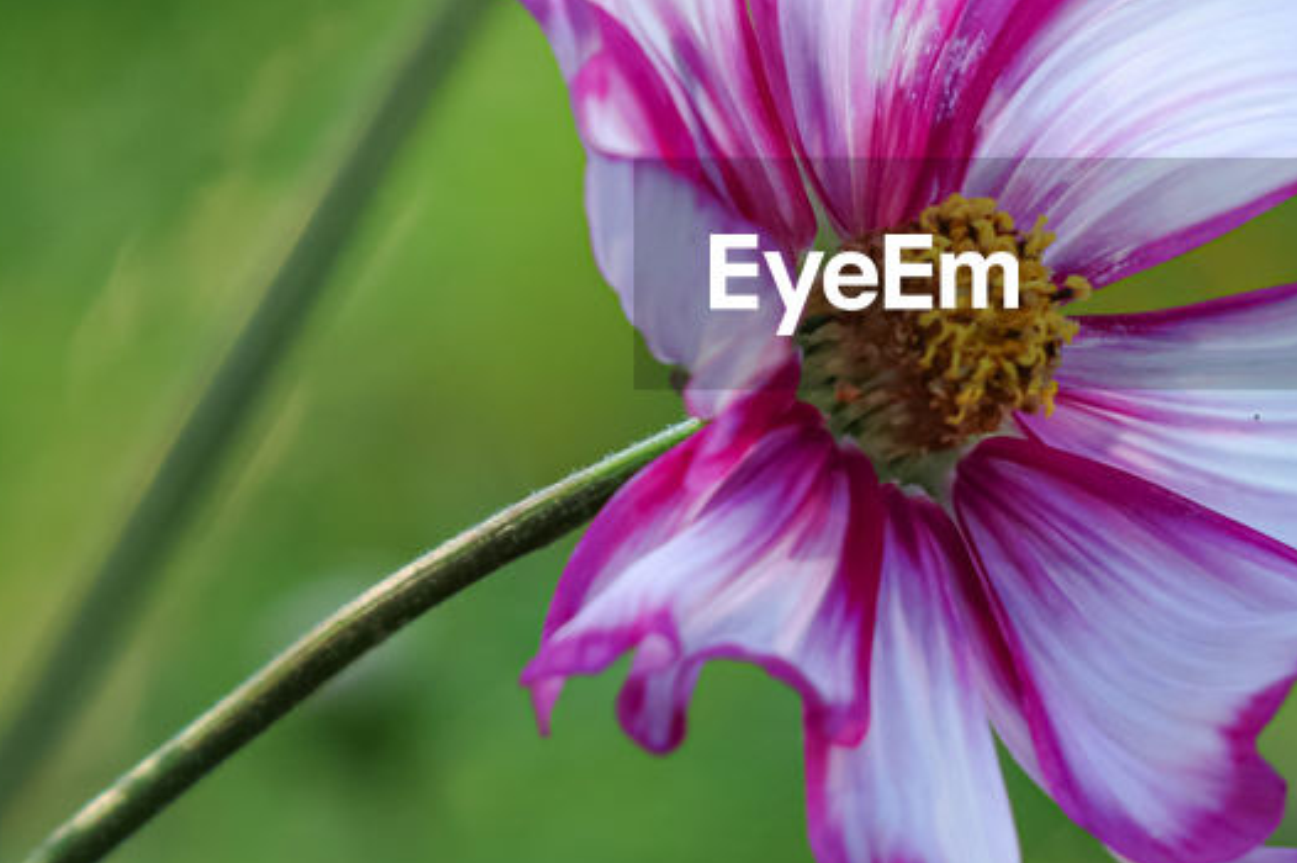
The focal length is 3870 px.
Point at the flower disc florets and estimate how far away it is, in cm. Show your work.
Location: (945, 348)
Edges: (846, 437), (1051, 240)
Apparent size = sqrt((1051 - 846)**2 + (437 - 240)**2) = 284 px
Real size ~ 1.4 cm
Distance from the camera = focal length * real size / apparent size = 3870 * 1.4 / 284 = 19.1 cm
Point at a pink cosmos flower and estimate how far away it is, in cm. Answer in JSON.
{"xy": [1039, 432], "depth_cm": 20.1}
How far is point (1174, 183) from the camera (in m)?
0.20
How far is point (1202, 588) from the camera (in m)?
0.18
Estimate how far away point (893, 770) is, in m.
0.17
